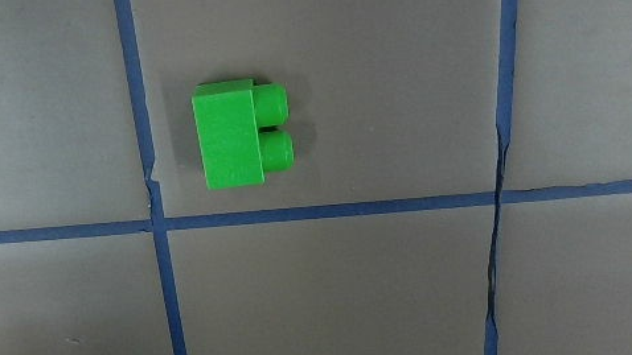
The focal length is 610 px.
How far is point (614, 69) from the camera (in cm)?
39.2
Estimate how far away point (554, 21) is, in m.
0.382
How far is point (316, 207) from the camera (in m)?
0.434
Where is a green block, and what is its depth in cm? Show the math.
Position in the image: (238, 112)
Edges: (237, 81), (249, 183)
Span in pixels = sqrt((249 - 237)^2 + (183 - 81)^2) = 103 px
True span: about 6.5 cm
Distance from the camera = focal length * true span / span in pixels = 610 * 6.5 / 103 = 38.5 cm
